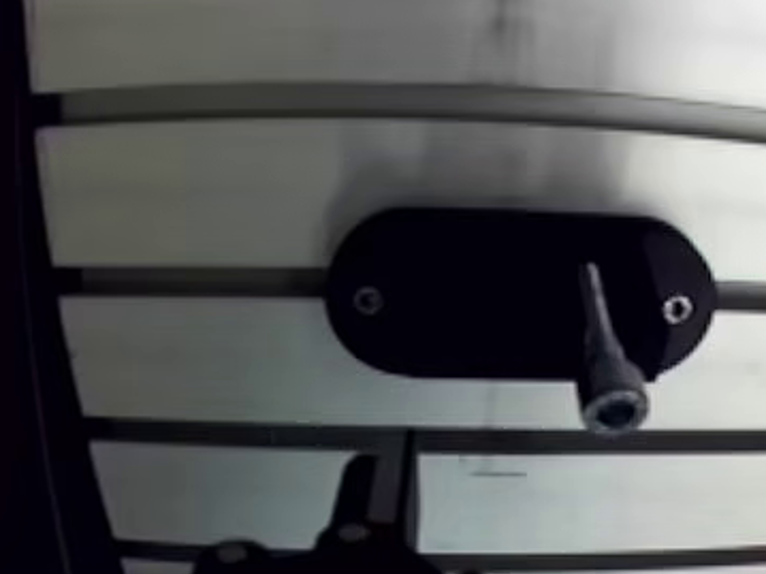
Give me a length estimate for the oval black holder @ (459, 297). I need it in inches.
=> 4.1 inches
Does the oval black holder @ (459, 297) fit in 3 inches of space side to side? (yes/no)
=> Yes
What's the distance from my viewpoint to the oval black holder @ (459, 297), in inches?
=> 8.1 inches
